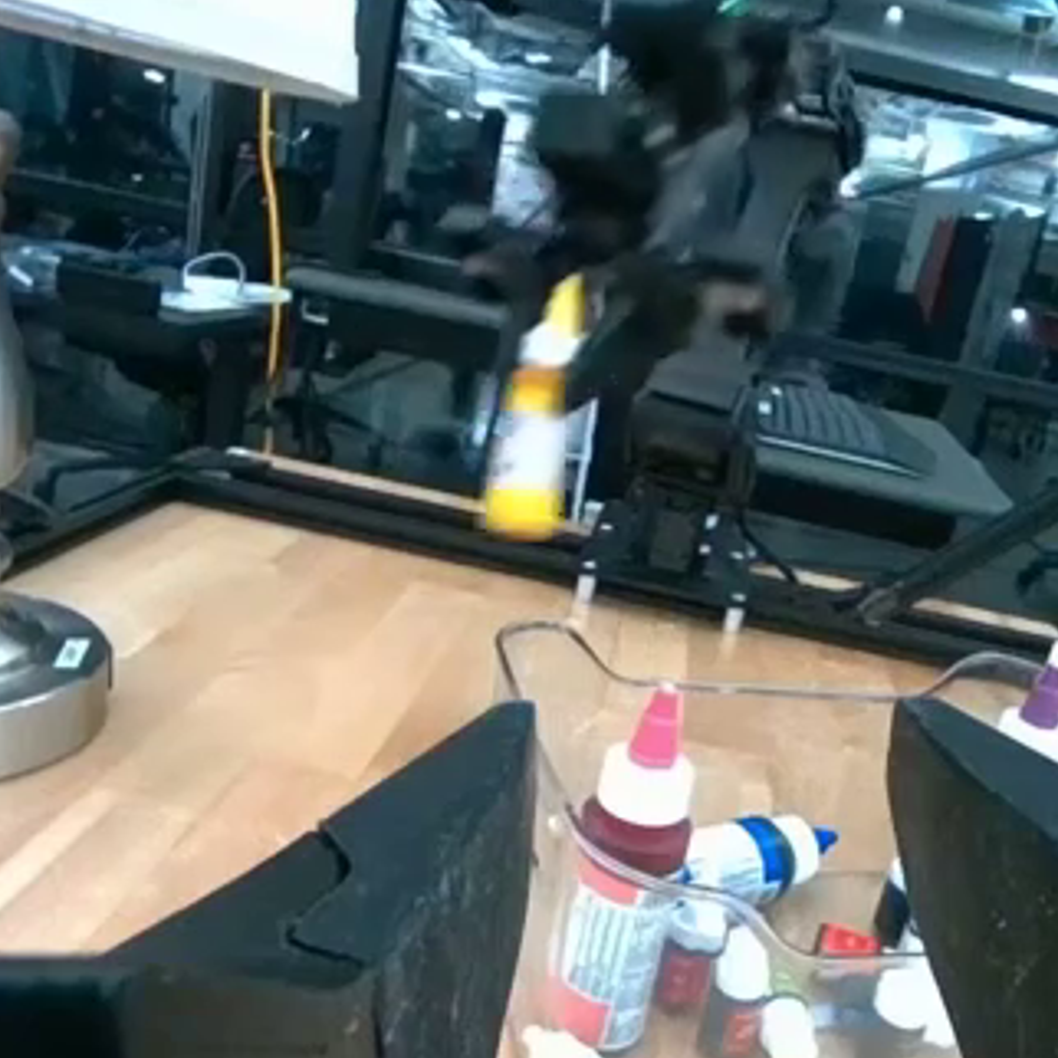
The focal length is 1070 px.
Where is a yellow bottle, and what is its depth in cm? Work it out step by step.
Location: (527, 478)
Edges: (520, 536), (546, 308)
Size in the image = √((546 - 520)² + (536 - 308)²) = 229 px
Actual size ≈ 10.9 cm
Distance = focal length · actual size / size in the image = 1070 · 10.9 / 229 = 50.9 cm
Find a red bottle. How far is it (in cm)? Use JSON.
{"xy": [635, 816], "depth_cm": 30.5}
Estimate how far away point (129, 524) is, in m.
0.713
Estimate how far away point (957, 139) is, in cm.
354.5
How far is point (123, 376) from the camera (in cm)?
232.4
